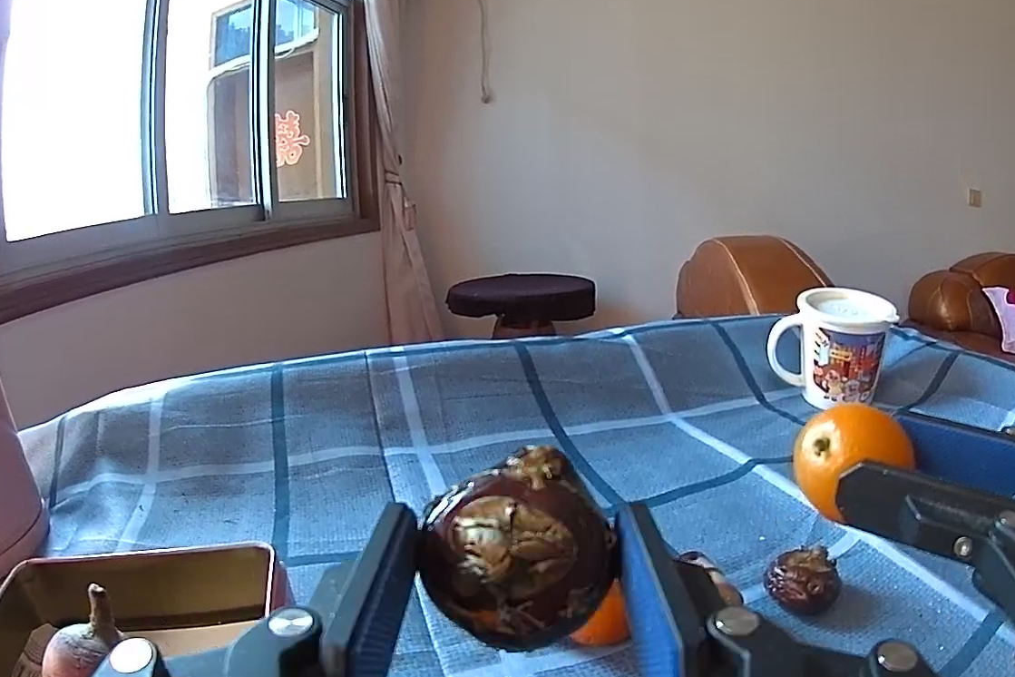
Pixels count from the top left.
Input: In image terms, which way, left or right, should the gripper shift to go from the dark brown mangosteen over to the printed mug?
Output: right
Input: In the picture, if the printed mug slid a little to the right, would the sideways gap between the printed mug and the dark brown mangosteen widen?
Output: yes
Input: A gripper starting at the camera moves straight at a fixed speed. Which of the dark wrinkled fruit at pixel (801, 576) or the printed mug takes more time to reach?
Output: the printed mug
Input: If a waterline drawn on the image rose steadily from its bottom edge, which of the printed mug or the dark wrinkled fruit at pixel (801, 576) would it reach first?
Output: the dark wrinkled fruit
